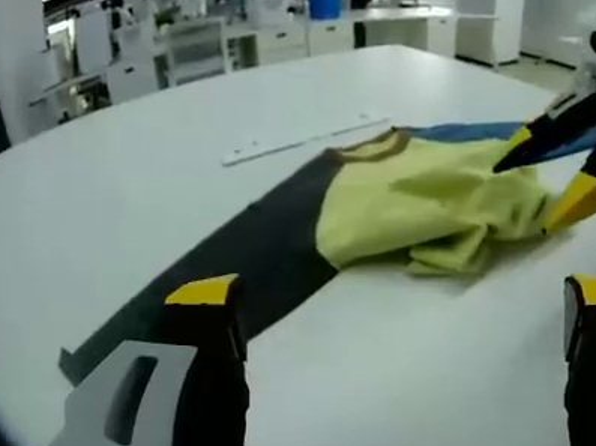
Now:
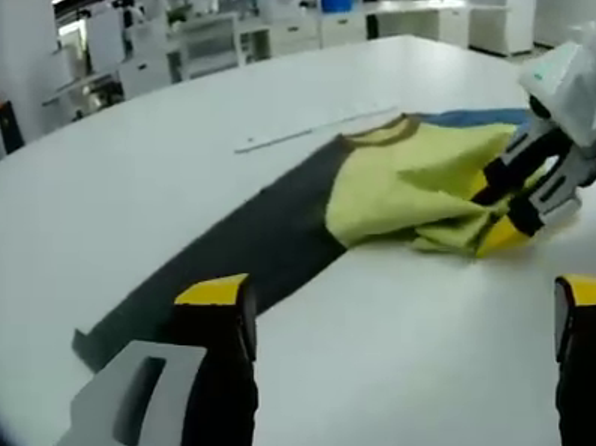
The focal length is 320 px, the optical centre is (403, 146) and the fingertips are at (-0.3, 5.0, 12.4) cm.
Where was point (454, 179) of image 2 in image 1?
[448, 195]
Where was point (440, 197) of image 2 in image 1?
[434, 214]
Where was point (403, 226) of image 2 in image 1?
[396, 246]
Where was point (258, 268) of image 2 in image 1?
[248, 286]
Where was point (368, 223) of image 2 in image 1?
[360, 242]
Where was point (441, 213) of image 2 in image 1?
[436, 232]
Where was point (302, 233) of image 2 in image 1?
[292, 253]
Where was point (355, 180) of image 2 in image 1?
[345, 197]
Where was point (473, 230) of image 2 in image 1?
[469, 249]
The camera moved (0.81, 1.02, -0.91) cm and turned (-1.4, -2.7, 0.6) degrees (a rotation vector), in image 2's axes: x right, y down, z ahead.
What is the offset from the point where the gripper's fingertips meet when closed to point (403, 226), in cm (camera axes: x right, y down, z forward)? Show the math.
Match in image 1: (396, 246)
Lens distortion: too large to triangulate
Depth by eye ≈ 28.2 cm
Right of the camera ≈ 0.0 cm
Down from the camera ≈ 7.2 cm
From the fingertips = (right, down, depth) − fingertips = (0.0, 7.2, 28.2) − (-0.3, 5.0, 12.4) = (0.3, 2.2, 15.8) cm
Is that point where the fingertips would close? no
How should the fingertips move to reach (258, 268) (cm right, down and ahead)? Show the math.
Match in image 1: (248, 286)
Lens distortion: too large to triangulate
Depth by eye ≈ 25.1 cm
Right of the camera ≈ -13.0 cm
Down from the camera ≈ 11.0 cm
From the fingertips = (right, down, depth) − fingertips = (-13.0, 11.0, 25.1) − (-0.3, 5.0, 12.4) = (-12.7, 6.0, 12.7) cm
Is that point where the fingertips would close? no
